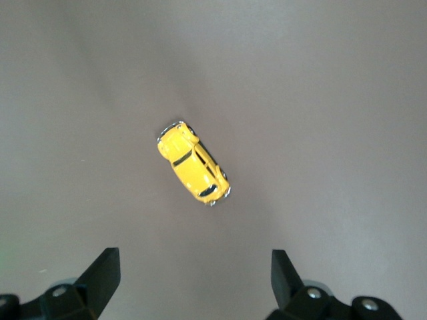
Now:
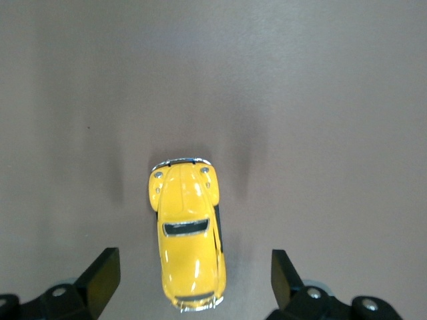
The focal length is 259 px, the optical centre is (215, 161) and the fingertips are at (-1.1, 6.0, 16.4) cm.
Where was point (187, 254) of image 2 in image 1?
[189, 170]
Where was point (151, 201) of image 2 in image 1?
[163, 155]
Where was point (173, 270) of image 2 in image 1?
[188, 181]
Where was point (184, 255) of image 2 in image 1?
[188, 171]
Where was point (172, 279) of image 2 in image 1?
[191, 185]
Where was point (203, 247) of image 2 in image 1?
[194, 163]
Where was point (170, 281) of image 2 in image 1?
[190, 187]
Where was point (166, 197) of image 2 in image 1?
[168, 149]
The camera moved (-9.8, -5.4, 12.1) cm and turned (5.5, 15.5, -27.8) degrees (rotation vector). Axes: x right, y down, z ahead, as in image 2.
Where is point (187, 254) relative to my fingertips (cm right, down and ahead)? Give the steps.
Match in image 1: (189, 170)
Lens distortion: small
Without the rotation = (189, 170) rotated by (-5.5, -15.5, 27.8) degrees = (109, 164)
Disparity in y = 164 - 254 = -90 px
Pixels from centre = 164 - 161 = 3 px
Depth = (focal length × move down - pixels from centre × move ahead) / disparity = (259 × (-5.4) - 3 × 12.1) / (-90) = (-1398.6 - 36.3) / (-90) = -1434.9 / (-90) = 15.9 cm
Right of the camera = (x - centre x) × depth / focal length = (187 - 215) × 15.9 / 259 = -1.7 cm
Down from the camera = (y - centre y) × depth / focal length = (254 - 161) × 15.9 / 259 = 5.7 cm
Offset = (right, down, depth) - fingertips = (-1.7, 5.7, 15.9) - (-1.1, 6.0, 16.4) = (-0.6, -0.3, -0.5) cm
Between the fingers? yes
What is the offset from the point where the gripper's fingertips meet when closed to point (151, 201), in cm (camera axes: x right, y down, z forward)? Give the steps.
Match in image 1: (163, 155)
Lens distortion: small
Without the rotation = (163, 155) rotated by (-5.5, -15.5, 27.8) degrees = (91, 136)
Disparity in y = 136 - 201 = -65 px
Pixels from centre = 136 - 161 = -25 px
Depth = (focal length × move down - pixels from centre × move ahead) / disparity = (259 × (-5.4) - (-25) × 12.1) / (-65) = (-1398.6 - (-302.5)) / (-65) = -1096.1 / (-65) = 16.9 cm
Right of the camera = (x - centre x) × depth / focal length = (151 - 215) × 16.9 / 259 = -4.2 cm
Down from the camera = (y - centre y) × depth / focal length = (201 - 161) × 16.9 / 259 = 2.6 cm
Offset = (right, down, depth) - fingertips = (-4.2, 2.6, 16.9) - (-1.1, 6.0, 16.4) = (-3.1, -3.4, 0.5) cm
Between the fingers? no
